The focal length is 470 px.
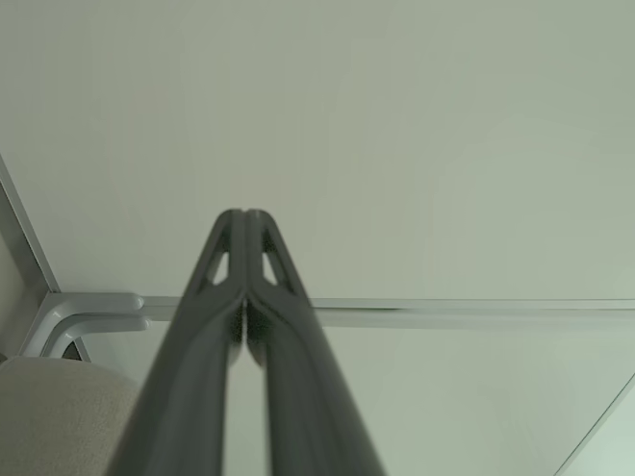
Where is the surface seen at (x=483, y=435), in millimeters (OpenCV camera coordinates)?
(365, 441, 1117)

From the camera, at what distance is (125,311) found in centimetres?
83.8

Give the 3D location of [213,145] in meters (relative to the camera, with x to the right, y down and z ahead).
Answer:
(-0.151, -0.135, 0.669)

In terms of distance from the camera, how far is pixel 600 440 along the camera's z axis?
1.148 m

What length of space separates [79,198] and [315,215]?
379 millimetres

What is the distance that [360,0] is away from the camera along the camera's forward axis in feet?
1.875

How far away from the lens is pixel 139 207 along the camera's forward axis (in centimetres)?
71.9

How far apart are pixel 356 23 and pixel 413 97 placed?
0.125 metres

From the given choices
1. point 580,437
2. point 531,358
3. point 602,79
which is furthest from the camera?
point 580,437

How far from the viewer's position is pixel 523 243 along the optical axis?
0.809m

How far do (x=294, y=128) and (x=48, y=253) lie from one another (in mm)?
483

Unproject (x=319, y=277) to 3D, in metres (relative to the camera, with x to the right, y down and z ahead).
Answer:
(0.003, 0.069, 0.835)

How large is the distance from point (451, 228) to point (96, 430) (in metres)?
0.607

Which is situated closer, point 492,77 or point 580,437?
point 492,77

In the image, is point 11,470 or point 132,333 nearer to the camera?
point 11,470

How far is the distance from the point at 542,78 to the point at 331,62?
266mm

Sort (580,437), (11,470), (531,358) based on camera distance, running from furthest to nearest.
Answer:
(580,437) > (531,358) > (11,470)

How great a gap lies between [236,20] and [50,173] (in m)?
0.368

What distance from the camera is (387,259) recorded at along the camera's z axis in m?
0.819

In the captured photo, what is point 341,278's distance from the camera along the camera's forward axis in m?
0.839

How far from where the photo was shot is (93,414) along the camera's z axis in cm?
61.3

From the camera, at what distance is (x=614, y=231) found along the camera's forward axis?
0.801m
